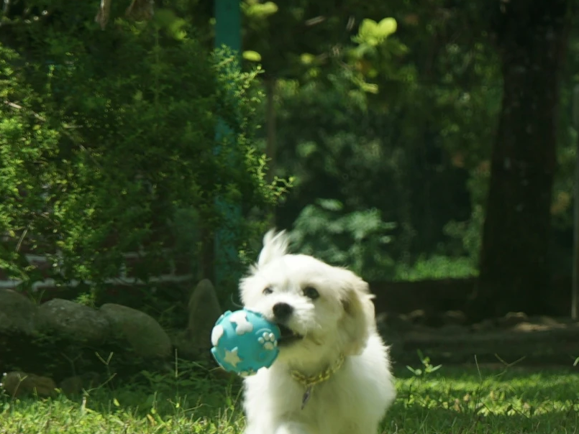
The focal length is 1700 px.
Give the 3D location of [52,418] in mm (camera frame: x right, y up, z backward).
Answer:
(-1260, -1073, -8999)

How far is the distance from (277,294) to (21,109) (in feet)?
17.1

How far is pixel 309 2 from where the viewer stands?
21.4 m

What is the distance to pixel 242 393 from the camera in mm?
9877

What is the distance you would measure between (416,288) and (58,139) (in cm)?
942

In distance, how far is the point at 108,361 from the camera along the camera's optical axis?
33.7 feet

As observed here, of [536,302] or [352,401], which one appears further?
[536,302]

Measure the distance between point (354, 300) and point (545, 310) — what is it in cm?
1191

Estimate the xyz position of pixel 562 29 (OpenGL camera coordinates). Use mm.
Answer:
(2780, 1911, -17478)

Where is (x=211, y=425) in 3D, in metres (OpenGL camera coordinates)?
(-0.40, -1.06, -8.57)

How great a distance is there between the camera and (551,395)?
33.6 ft

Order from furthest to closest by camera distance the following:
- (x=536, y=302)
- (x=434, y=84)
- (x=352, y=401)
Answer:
(x=434, y=84) → (x=536, y=302) → (x=352, y=401)

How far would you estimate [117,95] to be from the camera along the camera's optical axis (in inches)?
425

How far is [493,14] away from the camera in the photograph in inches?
721

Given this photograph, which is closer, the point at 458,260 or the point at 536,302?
the point at 536,302

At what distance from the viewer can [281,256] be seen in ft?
20.4

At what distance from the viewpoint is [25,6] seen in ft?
38.0

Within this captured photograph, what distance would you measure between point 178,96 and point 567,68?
20168 millimetres

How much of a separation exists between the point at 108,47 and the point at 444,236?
2394 cm

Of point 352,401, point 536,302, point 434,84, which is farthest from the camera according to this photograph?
point 434,84

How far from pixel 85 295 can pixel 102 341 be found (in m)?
0.67

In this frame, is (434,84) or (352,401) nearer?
(352,401)

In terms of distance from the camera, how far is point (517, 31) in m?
17.4
